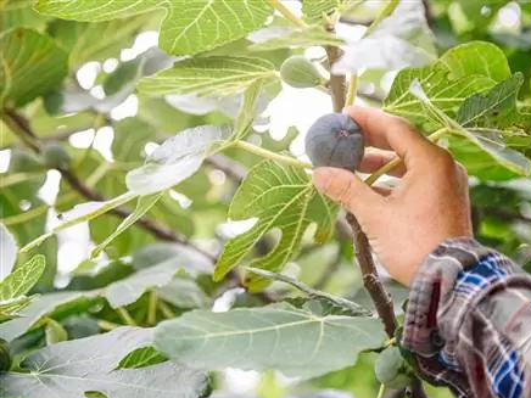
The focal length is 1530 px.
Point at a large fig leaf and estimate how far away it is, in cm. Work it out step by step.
Position in the image: (267, 340)
Opposite edges: (155, 340), (381, 340)
Span in pixels = 381 − 155 = 226 px
True span ≈ 16.3 cm
Distance = focal length × true span / span in pixels = 1530 × 16.3 / 226 = 110.3 cm
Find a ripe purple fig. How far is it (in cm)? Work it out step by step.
Position in the image: (335, 143)
Opposite edges: (307, 133), (363, 152)
Span in pixels = √((363 − 307)² + (152 − 133)²) = 59 px
True span ≈ 4.6 cm
Distance = focal length × true span / span in pixels = 1530 × 4.6 / 59 = 119.3 cm
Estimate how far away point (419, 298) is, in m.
1.153
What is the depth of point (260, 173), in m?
1.306
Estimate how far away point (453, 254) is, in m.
1.154
